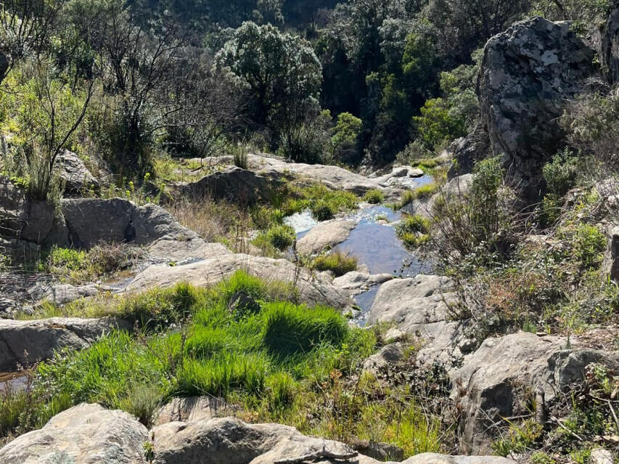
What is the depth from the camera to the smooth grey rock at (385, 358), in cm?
452.3
